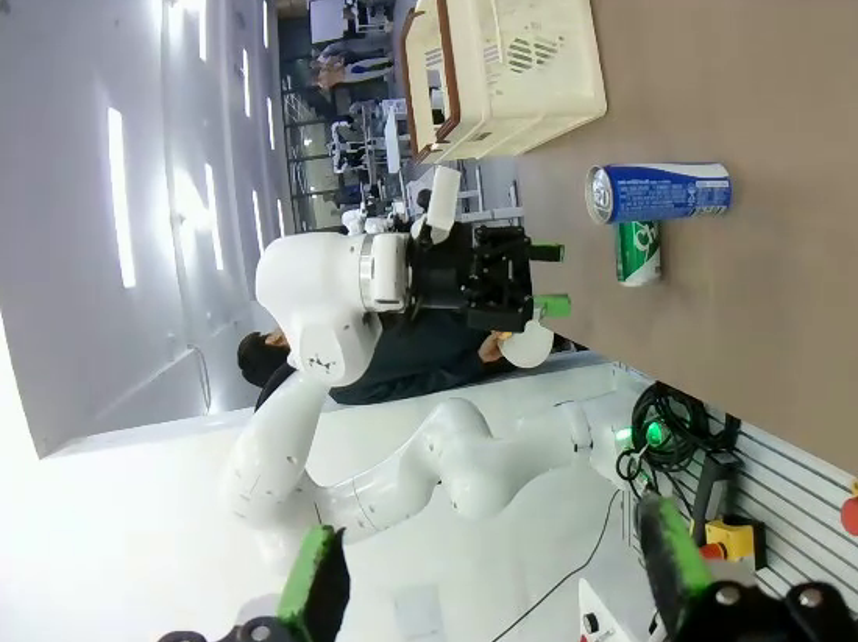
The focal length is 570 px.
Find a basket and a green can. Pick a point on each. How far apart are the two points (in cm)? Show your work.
Basket: pixel (507, 52), depth ~ 61.2 cm
Green can: pixel (640, 243), depth ~ 61.2 cm
Offset across the image ~ 28.5 cm
Depth offset = 61.2 - 61.2 = 0.0 cm
Distance = sqrt(offset across the image**2 + depth offset**2) = sqrt(28.5**2 + 0.0**2) = 28.5 cm
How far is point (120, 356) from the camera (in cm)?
262.3
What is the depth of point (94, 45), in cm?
226.3
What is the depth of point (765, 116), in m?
0.413
